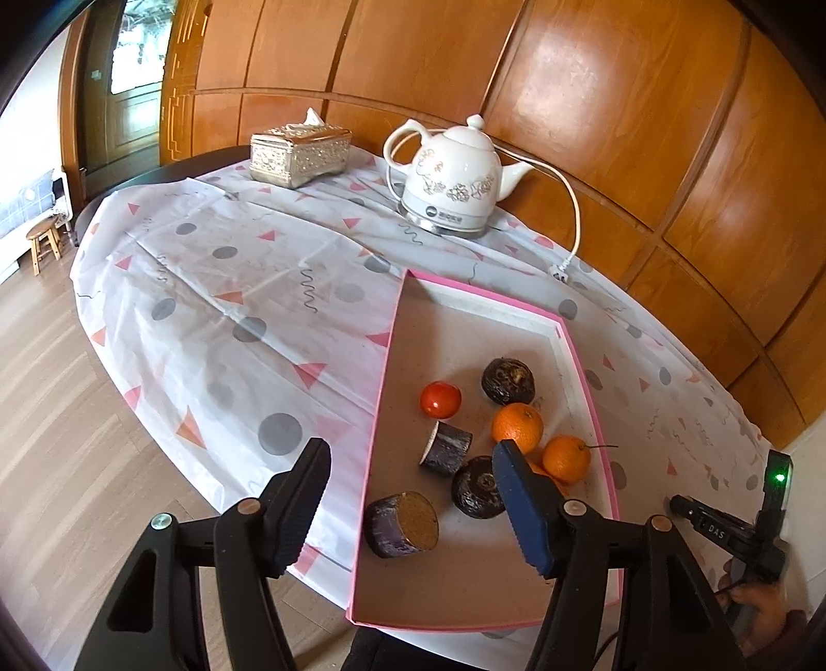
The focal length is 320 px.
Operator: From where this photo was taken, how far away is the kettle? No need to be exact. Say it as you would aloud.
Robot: Forty centimetres
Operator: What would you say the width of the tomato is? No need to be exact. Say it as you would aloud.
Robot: Three centimetres
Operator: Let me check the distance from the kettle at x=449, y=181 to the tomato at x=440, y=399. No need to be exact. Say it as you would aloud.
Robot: Thirty-four centimetres
